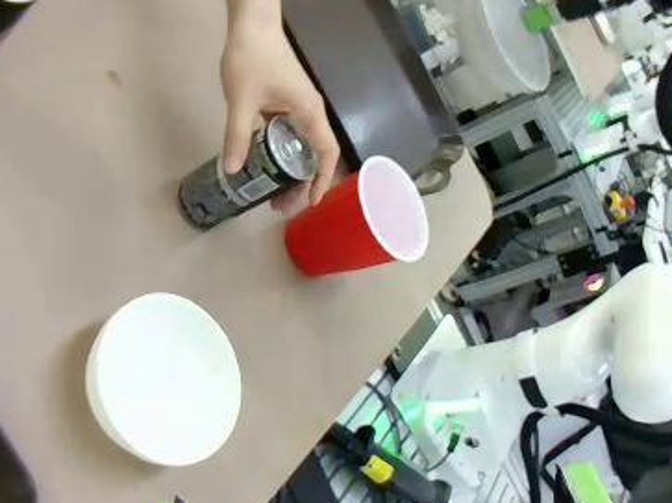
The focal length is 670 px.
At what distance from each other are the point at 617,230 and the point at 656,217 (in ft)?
0.793

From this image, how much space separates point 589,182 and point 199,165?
1.766 meters

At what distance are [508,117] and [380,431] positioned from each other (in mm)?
1590

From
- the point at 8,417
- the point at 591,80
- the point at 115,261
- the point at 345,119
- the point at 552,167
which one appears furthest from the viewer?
the point at 552,167

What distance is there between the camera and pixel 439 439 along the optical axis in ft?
2.971

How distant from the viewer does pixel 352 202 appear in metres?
0.555

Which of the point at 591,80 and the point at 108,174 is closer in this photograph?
the point at 108,174

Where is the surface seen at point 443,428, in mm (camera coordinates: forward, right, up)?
(911, 150, -248)

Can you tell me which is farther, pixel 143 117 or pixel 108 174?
pixel 143 117

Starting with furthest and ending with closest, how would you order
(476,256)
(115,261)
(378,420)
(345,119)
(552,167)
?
(476,256) > (552,167) > (378,420) > (345,119) > (115,261)

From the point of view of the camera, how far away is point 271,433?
0.536 m

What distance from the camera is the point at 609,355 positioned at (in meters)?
0.789

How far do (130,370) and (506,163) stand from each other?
220.3 centimetres

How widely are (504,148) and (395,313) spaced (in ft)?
6.129

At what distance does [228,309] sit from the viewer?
1.779 feet

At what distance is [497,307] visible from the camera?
9.428 feet

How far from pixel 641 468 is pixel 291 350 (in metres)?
2.205

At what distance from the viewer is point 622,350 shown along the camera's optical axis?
72.8cm

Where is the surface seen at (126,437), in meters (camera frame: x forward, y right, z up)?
(0.378, -0.125, -0.111)

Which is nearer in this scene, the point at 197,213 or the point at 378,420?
the point at 197,213

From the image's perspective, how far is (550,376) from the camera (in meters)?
0.839

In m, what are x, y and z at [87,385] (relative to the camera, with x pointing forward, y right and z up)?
(0.381, -0.149, -0.081)

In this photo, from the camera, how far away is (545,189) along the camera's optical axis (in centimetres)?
217.3
